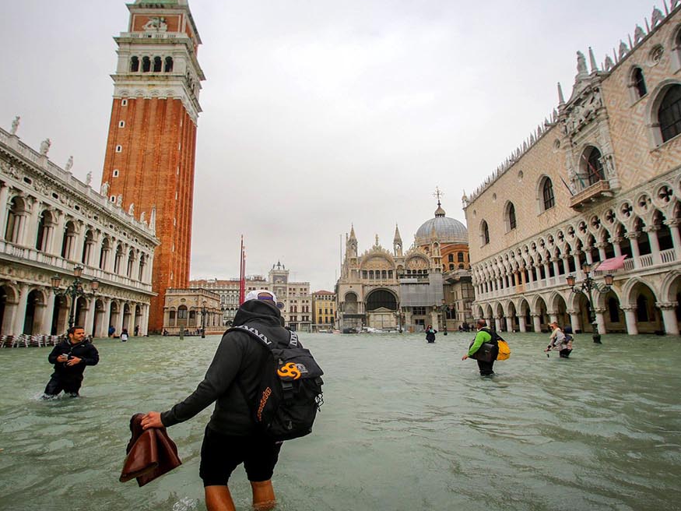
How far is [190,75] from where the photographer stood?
2007 inches

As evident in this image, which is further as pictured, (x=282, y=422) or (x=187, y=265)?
(x=187, y=265)

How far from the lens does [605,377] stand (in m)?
8.04

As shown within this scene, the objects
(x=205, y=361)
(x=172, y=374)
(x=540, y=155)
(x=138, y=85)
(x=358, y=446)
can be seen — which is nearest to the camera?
(x=358, y=446)

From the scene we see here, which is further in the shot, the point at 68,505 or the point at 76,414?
the point at 76,414

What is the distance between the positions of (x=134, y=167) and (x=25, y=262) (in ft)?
85.5

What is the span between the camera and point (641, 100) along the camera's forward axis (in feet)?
70.1

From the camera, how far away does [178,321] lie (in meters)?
43.7

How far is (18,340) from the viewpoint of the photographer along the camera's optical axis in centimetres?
1941

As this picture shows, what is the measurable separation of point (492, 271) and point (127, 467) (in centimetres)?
4049

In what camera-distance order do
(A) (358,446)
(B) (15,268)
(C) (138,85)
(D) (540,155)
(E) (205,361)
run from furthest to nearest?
(C) (138,85) > (D) (540,155) > (B) (15,268) > (E) (205,361) > (A) (358,446)

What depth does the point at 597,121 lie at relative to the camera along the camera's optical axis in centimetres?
2491

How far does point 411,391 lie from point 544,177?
29160mm

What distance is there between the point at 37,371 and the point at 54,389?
4.51 m

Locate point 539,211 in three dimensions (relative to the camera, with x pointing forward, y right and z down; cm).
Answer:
(3194, 1532, -338)

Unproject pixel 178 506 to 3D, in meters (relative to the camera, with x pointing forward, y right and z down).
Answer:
(2.84, -1.14, 1.76)

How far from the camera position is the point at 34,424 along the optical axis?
16.0 feet

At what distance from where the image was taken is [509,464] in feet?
11.6

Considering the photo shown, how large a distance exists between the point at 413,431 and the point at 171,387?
502cm

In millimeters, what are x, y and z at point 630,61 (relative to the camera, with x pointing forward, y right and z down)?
(22186, 15426, -10342)

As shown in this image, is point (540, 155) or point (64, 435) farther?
point (540, 155)

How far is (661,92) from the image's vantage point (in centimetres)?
2038

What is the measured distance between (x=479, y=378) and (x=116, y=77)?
53.2 m
